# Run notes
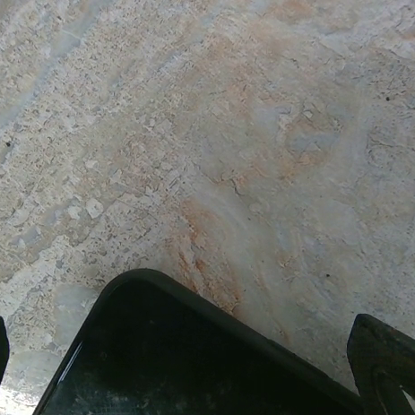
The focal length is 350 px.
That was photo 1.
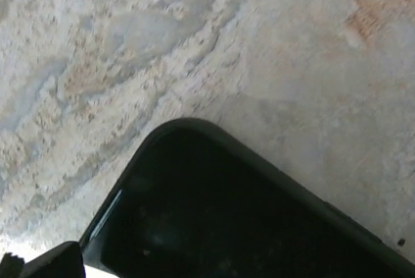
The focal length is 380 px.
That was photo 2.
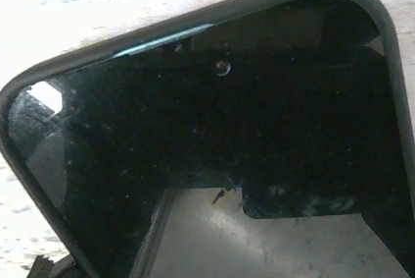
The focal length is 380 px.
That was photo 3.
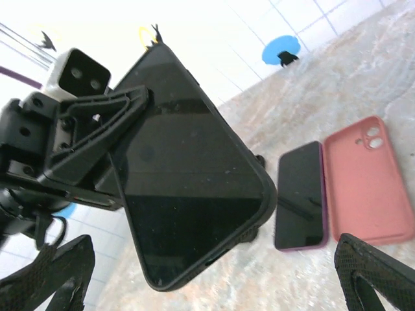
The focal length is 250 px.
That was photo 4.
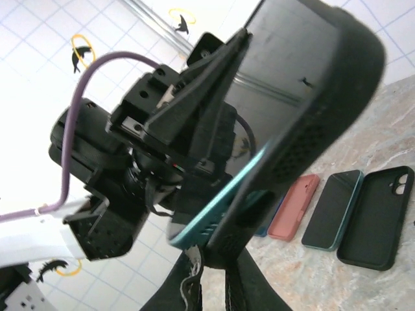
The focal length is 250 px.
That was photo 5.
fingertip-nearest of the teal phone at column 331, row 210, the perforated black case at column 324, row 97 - the perforated black case
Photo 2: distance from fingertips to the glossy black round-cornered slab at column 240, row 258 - 1.2 cm
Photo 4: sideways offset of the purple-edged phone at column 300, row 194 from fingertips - 11.1 cm to the right
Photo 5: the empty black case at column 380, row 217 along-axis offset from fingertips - 19.9 cm
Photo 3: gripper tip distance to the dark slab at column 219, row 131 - 3.9 cm
